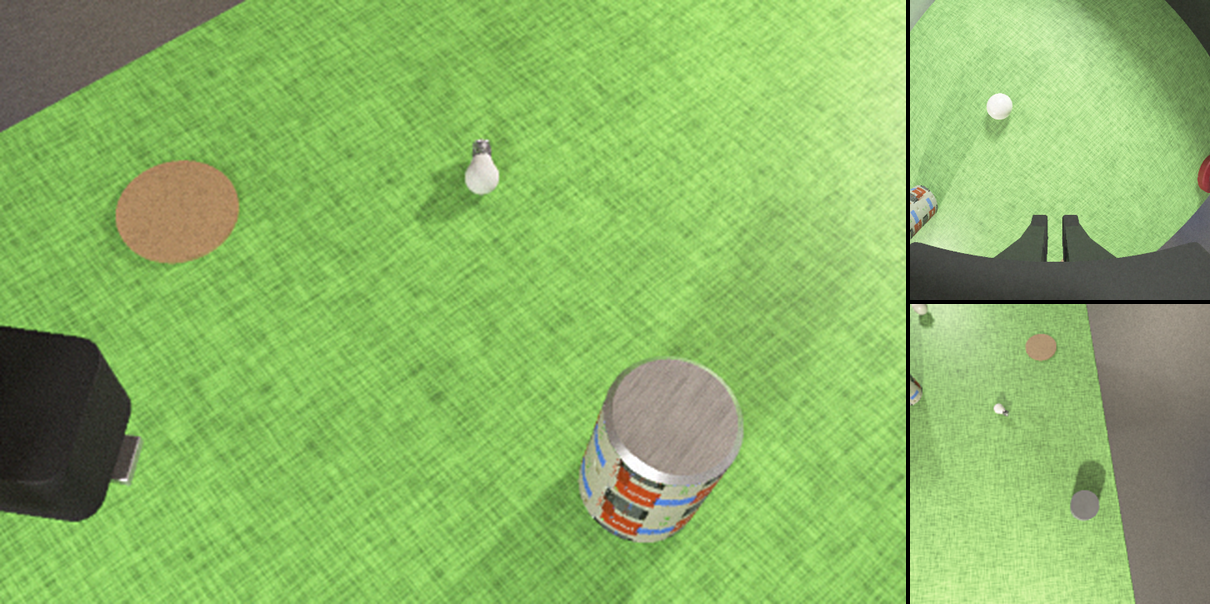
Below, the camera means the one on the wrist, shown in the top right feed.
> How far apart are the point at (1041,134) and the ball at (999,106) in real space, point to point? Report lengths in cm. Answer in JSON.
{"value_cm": 8.3}
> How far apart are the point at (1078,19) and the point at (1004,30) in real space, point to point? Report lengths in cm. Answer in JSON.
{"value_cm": 12.4}
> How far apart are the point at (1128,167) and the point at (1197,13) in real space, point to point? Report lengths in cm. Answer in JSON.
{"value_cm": 33.5}
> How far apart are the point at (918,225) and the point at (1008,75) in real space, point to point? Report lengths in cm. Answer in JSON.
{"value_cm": 30.5}
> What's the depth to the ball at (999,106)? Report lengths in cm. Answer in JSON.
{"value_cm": 24.3}
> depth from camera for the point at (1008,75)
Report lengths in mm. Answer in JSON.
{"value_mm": 271}
